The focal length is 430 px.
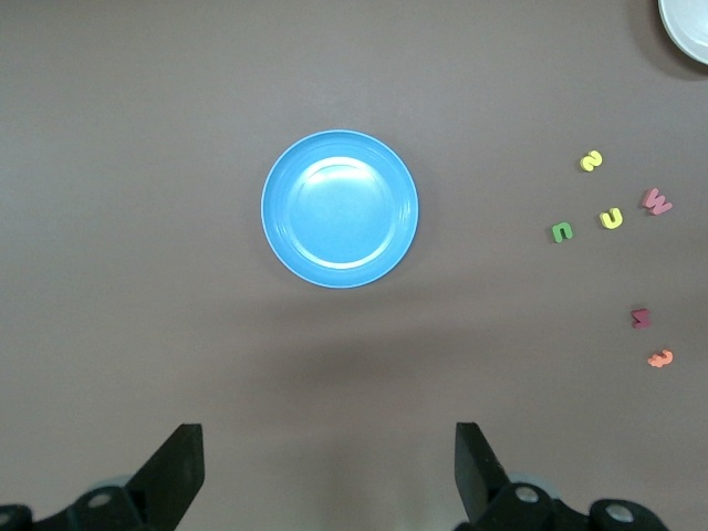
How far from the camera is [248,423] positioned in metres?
0.612

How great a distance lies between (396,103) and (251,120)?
18.5 centimetres

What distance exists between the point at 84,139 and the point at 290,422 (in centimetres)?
46.6

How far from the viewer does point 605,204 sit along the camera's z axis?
562 mm

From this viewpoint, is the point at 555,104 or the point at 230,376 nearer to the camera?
the point at 555,104

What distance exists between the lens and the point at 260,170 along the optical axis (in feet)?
1.816

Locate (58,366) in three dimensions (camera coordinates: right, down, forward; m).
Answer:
(-0.421, 0.136, 0.597)

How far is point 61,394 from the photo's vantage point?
1.983 ft

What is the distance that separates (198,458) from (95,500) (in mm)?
48

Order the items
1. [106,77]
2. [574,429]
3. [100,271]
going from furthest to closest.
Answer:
[574,429] → [100,271] → [106,77]

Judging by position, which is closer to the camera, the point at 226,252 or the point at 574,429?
the point at 226,252

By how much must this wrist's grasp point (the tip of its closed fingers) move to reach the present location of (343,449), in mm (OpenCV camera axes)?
(-10, 198, 455)

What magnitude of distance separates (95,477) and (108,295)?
0.911 feet

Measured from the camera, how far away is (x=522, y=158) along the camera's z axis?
0.552 metres

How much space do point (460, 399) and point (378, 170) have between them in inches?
13.31

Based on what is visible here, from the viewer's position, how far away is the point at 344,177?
54.8 cm

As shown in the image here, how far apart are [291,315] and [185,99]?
310 millimetres

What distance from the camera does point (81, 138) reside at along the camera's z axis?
0.546m

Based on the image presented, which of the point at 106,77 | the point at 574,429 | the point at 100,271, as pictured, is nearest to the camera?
the point at 106,77

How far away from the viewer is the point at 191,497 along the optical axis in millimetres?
140

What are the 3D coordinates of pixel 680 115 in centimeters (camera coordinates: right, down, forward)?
(41.3, -19.8, 54.3)

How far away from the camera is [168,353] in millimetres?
595

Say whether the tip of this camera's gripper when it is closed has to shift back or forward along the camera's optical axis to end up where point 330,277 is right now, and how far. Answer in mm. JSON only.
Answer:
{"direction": "forward", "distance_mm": 396}

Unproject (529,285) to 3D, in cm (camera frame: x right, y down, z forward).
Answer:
(23.3, 2.1, 58.0)

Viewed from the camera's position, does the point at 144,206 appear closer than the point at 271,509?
Yes

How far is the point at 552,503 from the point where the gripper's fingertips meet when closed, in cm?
8.5

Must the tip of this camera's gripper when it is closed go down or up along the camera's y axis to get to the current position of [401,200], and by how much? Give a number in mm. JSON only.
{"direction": "up", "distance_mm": 151}
